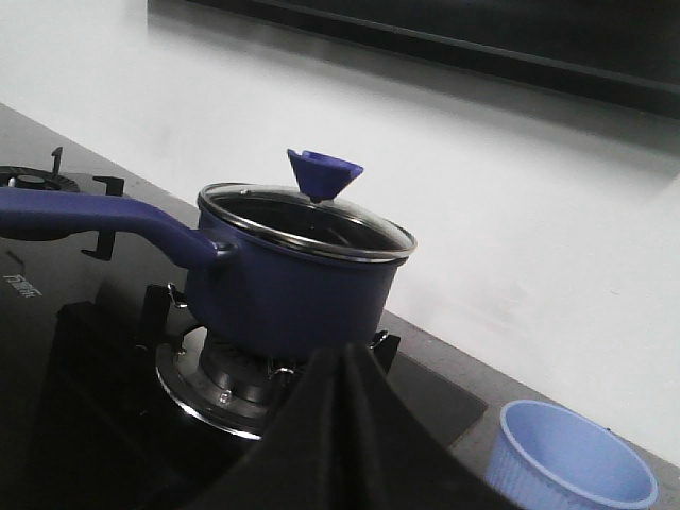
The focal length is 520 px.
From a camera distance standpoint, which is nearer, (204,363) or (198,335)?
(204,363)

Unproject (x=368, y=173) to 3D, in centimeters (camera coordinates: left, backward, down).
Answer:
(-3.2, -69.0, -9.3)

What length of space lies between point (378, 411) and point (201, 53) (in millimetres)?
884

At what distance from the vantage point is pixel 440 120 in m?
0.63

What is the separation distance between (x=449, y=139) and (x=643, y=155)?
0.20 m

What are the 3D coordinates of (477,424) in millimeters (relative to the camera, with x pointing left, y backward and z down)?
(-123, -481, 166)

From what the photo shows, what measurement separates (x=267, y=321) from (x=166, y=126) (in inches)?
27.06

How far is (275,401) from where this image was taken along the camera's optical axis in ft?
1.25

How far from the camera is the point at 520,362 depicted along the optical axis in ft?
1.94

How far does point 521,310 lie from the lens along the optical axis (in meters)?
0.58

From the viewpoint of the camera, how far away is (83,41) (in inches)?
41.54

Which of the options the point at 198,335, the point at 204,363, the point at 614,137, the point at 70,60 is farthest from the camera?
the point at 70,60

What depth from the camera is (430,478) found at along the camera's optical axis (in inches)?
2.43

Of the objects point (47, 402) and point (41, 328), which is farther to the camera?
point (41, 328)

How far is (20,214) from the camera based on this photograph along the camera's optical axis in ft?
0.80

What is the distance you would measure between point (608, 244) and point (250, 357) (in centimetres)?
37.4

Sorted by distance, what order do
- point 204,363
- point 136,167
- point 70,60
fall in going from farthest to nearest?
point 70,60
point 136,167
point 204,363

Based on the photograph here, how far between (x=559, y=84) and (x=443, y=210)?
0.20 metres

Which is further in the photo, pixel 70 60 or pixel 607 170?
pixel 70 60

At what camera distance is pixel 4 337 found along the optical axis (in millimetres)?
407

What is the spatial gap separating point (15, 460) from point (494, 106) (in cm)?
53.6

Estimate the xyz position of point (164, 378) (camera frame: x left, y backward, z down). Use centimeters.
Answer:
(13.7, -39.9, 10.3)

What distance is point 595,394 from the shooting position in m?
0.55
